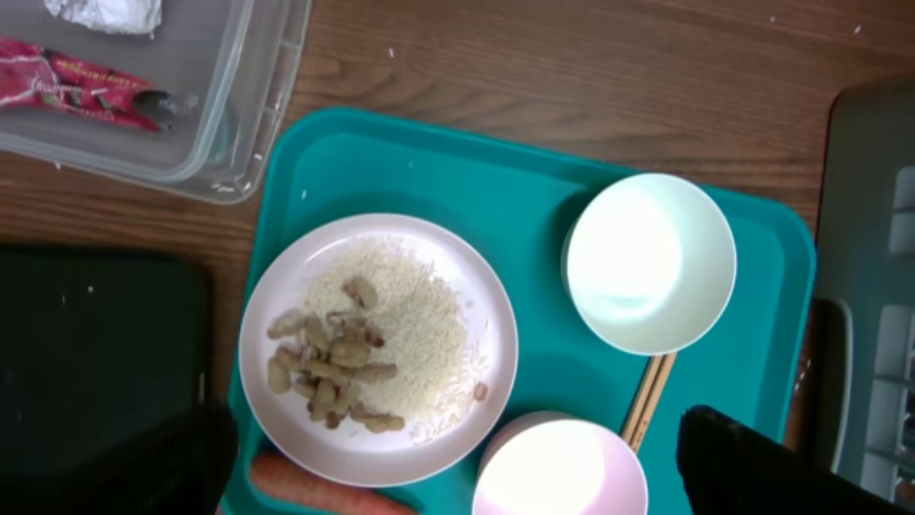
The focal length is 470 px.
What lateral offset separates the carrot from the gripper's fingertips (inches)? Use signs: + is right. -4.6
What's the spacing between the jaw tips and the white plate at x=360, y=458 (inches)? 10.4
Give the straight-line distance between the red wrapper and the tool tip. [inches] 12.6
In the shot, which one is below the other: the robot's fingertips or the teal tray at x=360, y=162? the robot's fingertips
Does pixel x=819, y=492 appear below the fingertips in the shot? yes
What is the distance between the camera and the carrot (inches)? 12.0
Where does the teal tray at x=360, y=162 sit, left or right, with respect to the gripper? left
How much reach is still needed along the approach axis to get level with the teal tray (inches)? 9.9
